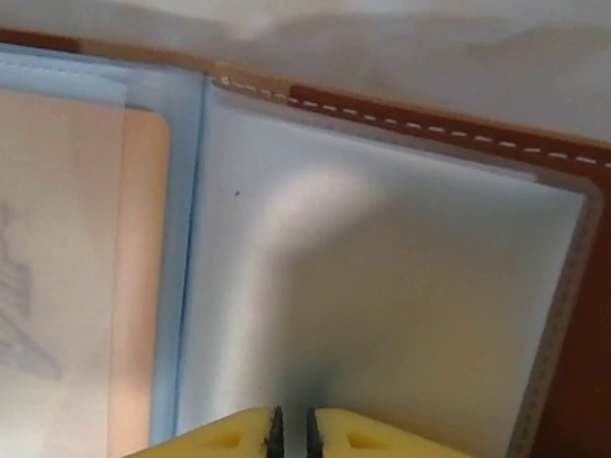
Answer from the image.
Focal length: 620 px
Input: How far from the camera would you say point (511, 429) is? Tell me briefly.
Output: 9.2 cm or so.
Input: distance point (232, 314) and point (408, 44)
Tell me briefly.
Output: About 5.0 cm apart.
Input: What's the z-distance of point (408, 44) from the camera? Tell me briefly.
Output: The depth is 9.5 cm.
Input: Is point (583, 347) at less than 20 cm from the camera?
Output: yes
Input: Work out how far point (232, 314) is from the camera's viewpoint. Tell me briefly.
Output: Somewhere near 9.6 cm.
